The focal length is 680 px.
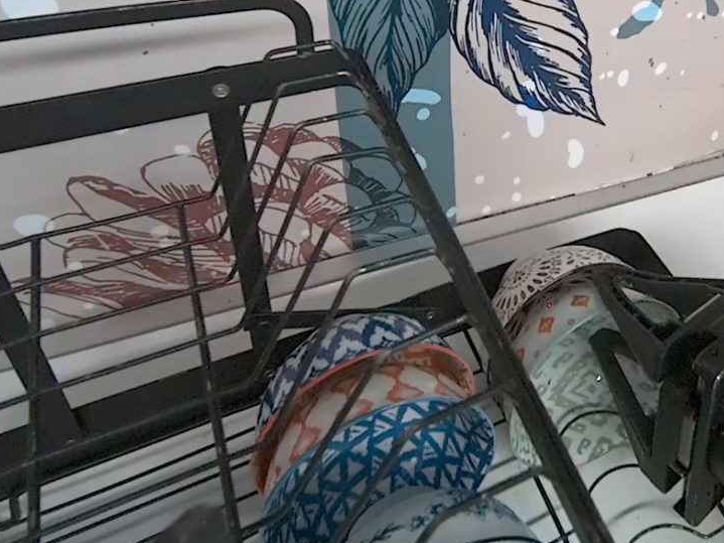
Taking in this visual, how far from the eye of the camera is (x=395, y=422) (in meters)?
0.33

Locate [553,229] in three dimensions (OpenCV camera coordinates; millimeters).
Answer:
(162, -32, 563)

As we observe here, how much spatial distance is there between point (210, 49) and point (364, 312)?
0.19 m

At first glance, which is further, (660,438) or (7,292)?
(7,292)

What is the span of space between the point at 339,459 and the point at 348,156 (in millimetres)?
246

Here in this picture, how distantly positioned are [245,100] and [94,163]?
0.22 meters

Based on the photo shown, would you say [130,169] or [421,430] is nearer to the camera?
[421,430]

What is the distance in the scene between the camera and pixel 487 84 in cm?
50.8

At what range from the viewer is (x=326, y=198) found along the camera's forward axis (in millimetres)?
545

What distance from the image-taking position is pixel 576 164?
1.931 ft

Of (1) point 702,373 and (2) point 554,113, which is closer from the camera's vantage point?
(1) point 702,373

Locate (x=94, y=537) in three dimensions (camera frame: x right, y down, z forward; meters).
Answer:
(-0.131, 0.126, 0.444)

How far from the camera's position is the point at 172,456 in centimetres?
46.7

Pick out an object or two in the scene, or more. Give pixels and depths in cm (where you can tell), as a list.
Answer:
- grey-green bowl [562, 393]
- blue geometric bowl [388, 460]: 33.1 cm
- salmon bowl [374, 382]: 34.5 cm

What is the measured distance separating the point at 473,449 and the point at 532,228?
0.877 ft

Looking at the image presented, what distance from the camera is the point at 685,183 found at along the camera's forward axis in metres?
0.59

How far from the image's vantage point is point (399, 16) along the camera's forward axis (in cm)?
45.5

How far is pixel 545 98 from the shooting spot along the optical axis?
0.53 metres
